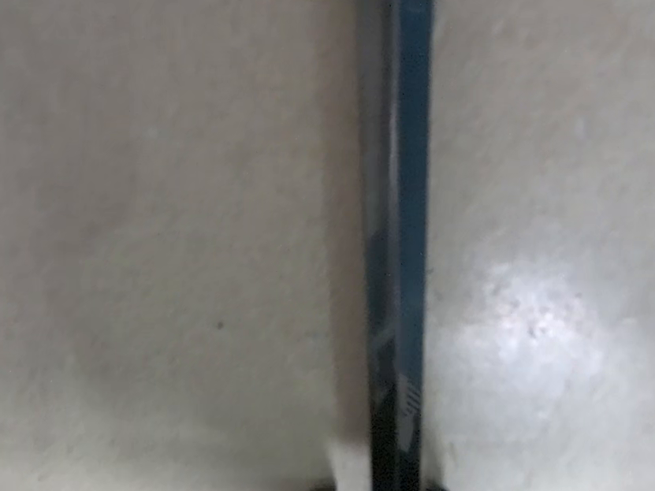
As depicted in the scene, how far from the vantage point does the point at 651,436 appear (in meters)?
0.09

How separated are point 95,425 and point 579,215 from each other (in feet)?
0.26

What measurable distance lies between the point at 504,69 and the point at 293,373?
52 mm

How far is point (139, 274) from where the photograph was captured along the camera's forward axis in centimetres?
7.7

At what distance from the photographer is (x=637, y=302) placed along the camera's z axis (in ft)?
0.25

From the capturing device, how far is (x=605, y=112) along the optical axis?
6.3cm

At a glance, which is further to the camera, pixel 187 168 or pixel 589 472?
pixel 589 472

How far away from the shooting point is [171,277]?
7.7 centimetres

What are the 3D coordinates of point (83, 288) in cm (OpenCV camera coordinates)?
(-3.4, 0.5, 7.8)

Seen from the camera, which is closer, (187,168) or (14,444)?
(187,168)

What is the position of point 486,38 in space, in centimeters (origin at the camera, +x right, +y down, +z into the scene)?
(1.9, -2.3, 6.0)

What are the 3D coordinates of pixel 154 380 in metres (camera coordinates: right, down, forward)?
(-0.026, 0.019, 0.085)

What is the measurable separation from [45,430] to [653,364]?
0.10 meters

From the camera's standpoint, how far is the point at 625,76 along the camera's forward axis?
6.1 centimetres

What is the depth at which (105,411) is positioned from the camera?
3.49 inches

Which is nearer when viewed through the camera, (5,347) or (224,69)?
(224,69)

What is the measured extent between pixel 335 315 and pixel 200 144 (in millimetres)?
29

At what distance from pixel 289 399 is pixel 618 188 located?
57 millimetres

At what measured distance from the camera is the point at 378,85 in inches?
2.47

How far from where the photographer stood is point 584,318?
0.254 ft
